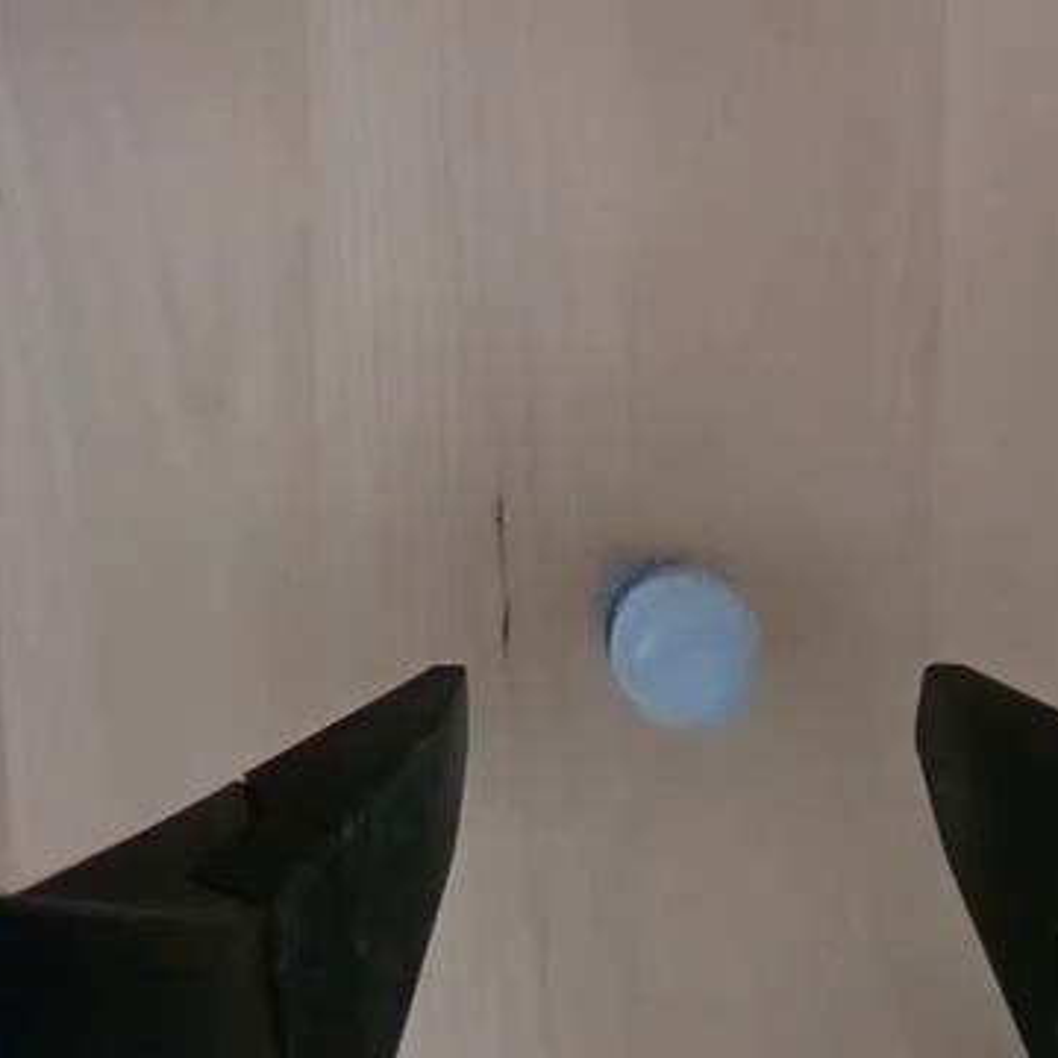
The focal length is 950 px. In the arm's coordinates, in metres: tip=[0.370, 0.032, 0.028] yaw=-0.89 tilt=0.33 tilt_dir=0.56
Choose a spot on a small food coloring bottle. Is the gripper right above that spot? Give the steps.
Small food coloring bottle: at (689, 645)
Spot straight below the gripper: (703, 701)
Gap right in the image: about -0.001 m
Gap up in the image: about 0.006 m
Image right, in the arm's axes = (cos(yaw), sin(yaw)) = (cos(-0.89), sin(-0.89)) = (0.629, -0.777)
Image up, in the arm's axes = (-sin(yaw), cos(yaw)) = (0.777, 0.629)
Move = gap right * image right + gap up * image up = -0.001 * (0.629, -0.777) + 0.006 * (0.777, 0.629) = (0.004, 0.005) m
Goal = tip + move = (0.370, 0.032) + (0.004, 0.005) = (0.374, 0.037) m
Distance to move = sqrt(0.004^2 + 0.005^2) = 0.006 m
Lined up (within 0.02 m)? 0.006 < 0.02, so yes
